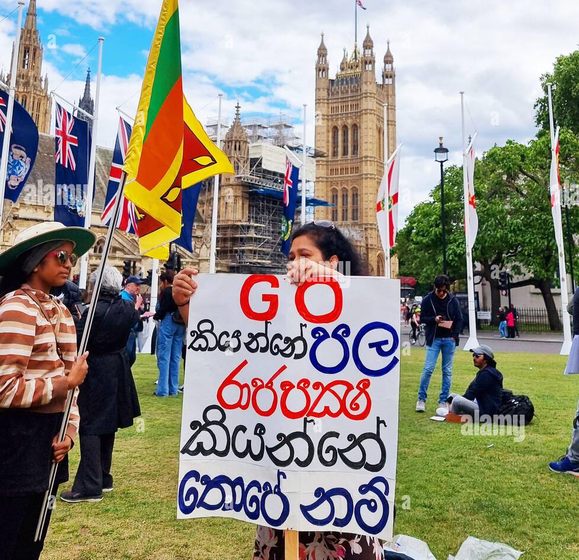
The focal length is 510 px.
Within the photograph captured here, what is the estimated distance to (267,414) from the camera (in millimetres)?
2414

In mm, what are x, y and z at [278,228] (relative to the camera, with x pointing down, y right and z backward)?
(-6238, -1281, -63722)

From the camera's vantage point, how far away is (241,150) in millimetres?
60134

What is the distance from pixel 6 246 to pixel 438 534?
46.0 meters

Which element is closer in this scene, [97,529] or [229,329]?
[229,329]

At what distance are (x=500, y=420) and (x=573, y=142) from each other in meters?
29.1

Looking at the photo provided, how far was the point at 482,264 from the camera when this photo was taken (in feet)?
120

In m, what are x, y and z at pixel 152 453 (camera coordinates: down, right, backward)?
(2.19, -1.72, -6.51)

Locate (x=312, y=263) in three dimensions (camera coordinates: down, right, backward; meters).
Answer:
(-0.08, 0.11, -2.49)

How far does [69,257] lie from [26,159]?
13.8 meters

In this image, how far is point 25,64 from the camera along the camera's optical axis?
205ft

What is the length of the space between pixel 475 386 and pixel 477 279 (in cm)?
3636

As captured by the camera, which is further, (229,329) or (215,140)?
(215,140)

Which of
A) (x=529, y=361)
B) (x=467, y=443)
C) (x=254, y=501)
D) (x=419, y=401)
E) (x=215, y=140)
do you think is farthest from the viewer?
(x=215, y=140)

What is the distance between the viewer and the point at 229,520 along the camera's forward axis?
4.51 meters

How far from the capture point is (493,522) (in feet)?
13.9

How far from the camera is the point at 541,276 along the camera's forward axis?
3019cm

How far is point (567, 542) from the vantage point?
383cm

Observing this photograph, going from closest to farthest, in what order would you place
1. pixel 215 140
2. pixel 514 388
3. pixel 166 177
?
pixel 166 177 → pixel 514 388 → pixel 215 140

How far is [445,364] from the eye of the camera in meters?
8.99

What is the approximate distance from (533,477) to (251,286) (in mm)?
4571

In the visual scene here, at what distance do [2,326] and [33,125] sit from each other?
14123mm

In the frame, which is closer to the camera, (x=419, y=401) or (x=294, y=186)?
(x=419, y=401)
